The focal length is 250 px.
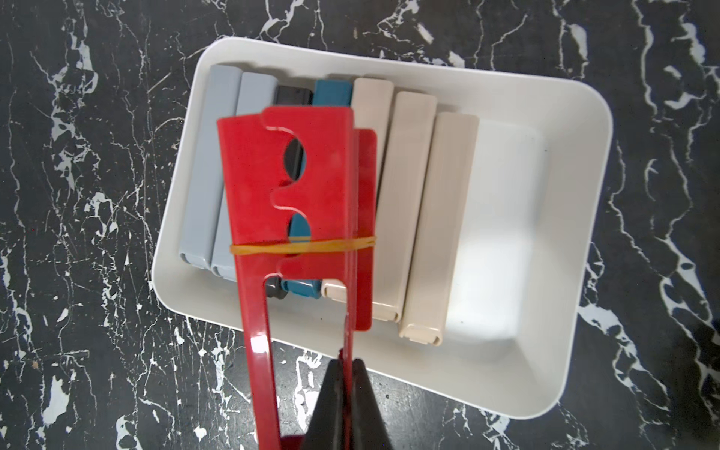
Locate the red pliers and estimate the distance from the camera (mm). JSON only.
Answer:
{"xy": [296, 187], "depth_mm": 70}

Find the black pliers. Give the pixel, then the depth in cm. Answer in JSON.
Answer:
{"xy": [292, 95], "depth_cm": 17.2}

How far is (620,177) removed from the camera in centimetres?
17.8

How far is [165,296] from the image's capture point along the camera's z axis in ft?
0.586

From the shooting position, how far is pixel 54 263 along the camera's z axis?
241 mm

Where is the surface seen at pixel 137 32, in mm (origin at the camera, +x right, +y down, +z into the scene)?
(-205, -175, 242)

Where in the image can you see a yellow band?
(304, 246)

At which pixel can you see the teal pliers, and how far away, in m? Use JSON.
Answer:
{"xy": [332, 93], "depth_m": 0.168}

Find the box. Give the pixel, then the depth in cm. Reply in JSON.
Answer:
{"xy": [506, 234], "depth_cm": 18.4}

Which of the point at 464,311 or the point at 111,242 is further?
the point at 111,242

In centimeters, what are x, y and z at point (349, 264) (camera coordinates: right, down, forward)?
(0.0, 1.0, 7.3)

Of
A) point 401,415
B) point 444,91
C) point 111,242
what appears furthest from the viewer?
point 111,242

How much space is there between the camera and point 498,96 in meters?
0.166

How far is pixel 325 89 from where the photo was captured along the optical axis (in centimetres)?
16.9

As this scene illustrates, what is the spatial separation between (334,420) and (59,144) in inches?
14.08

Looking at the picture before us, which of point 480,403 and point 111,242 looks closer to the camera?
point 480,403

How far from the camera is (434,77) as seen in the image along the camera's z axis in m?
0.160

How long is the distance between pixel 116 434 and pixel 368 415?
291 mm

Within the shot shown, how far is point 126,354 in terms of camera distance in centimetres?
22.5

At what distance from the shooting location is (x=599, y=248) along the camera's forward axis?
0.583 ft

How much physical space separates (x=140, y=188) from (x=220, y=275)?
125mm

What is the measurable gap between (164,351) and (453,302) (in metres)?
0.247
